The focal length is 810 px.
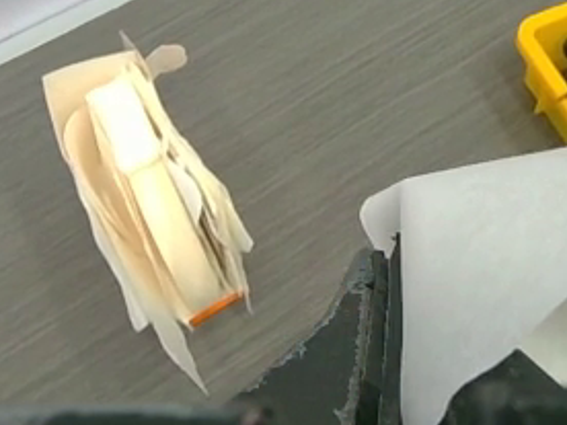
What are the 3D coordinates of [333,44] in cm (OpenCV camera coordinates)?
(4.0, -13.4, 63.8)

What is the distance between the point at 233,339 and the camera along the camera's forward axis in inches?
21.44

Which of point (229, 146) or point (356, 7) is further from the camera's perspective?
point (356, 7)

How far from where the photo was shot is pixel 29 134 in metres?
0.627

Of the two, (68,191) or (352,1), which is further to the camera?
(352,1)

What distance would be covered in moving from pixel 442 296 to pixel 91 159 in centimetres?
40.2

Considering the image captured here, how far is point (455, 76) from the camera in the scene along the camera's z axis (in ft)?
2.019

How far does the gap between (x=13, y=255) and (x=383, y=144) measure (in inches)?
10.47

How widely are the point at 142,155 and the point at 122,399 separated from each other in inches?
6.28

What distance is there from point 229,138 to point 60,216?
0.420ft

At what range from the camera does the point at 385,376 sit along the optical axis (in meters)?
0.090

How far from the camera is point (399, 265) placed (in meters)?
0.128

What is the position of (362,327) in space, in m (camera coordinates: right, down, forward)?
(0.010, 0.015, 0.105)

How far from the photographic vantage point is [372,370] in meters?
0.091

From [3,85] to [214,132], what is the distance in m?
0.168

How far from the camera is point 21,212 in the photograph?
1.966 ft

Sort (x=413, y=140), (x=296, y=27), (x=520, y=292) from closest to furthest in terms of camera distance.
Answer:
(x=520, y=292), (x=413, y=140), (x=296, y=27)

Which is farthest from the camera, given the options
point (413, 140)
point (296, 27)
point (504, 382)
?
point (296, 27)

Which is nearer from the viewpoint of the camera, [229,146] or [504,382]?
[504,382]

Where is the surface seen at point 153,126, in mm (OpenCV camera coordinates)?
(-75, -51, 491)

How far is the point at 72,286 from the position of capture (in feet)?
1.876

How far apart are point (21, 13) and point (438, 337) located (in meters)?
0.635

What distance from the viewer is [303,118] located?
0.612 meters
